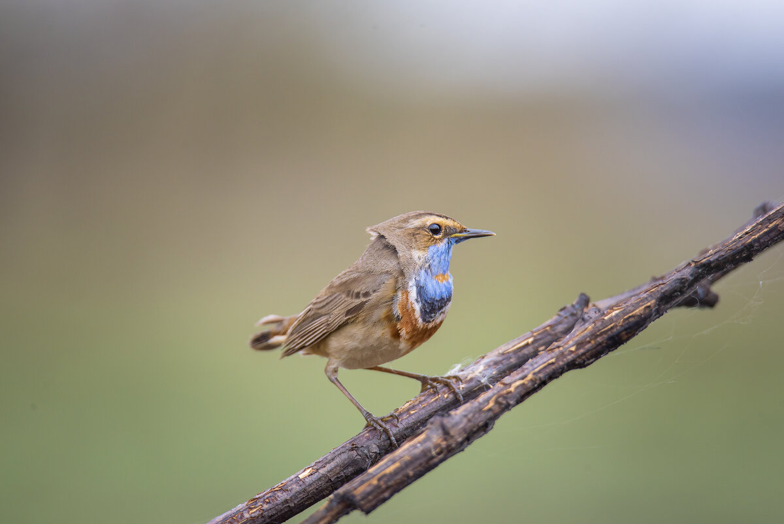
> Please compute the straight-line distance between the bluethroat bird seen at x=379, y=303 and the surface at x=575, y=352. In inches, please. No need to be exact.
Around 3 inches
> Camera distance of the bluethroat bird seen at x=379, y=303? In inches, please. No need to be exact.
Around 11 inches
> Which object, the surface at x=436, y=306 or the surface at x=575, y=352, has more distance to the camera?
The surface at x=436, y=306
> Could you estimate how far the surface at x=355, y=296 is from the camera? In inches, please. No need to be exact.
Around 12 inches
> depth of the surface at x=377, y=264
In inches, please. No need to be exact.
Around 12 inches
